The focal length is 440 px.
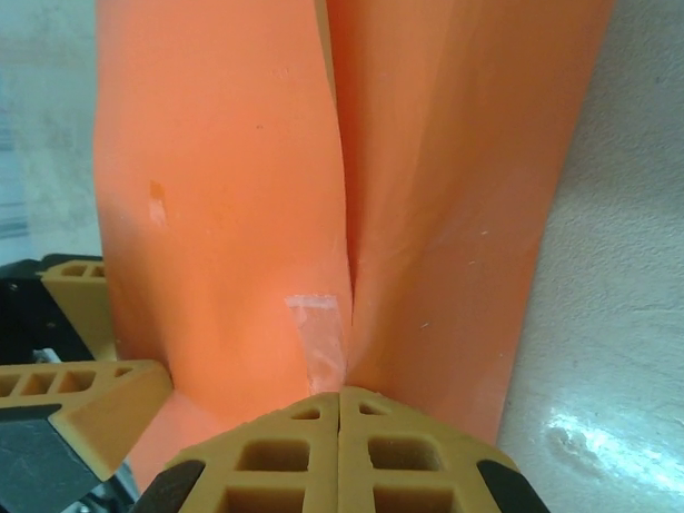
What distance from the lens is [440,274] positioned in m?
0.096

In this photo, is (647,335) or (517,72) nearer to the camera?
(517,72)

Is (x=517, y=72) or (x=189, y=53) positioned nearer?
(x=517, y=72)

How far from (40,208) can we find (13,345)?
0.384 meters

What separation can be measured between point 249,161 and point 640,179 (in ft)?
0.322

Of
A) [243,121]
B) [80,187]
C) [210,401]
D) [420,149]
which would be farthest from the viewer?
[80,187]

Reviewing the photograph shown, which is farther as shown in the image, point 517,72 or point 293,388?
point 293,388

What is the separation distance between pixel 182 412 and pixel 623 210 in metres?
0.162

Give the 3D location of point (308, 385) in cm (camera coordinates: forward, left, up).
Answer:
(11.4, 0.9, -3.3)

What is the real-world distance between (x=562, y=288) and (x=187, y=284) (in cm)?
11.6

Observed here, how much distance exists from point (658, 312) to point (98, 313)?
226 mm

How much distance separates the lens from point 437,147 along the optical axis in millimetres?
83

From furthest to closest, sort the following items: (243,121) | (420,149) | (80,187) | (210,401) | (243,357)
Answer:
(80,187)
(210,401)
(243,357)
(243,121)
(420,149)

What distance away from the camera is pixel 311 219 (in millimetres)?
99

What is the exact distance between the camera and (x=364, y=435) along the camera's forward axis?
7.2cm

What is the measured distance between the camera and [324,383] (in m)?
0.109

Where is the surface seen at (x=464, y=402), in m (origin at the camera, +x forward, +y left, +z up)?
(0.122, -0.034, -0.041)

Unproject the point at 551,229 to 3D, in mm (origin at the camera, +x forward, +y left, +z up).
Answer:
(126, -60, 8)

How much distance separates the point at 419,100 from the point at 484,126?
0.016 m

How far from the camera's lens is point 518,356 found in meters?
0.141

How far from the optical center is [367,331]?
93 millimetres

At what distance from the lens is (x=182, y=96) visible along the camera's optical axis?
4.83 inches

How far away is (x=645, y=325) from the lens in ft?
0.378
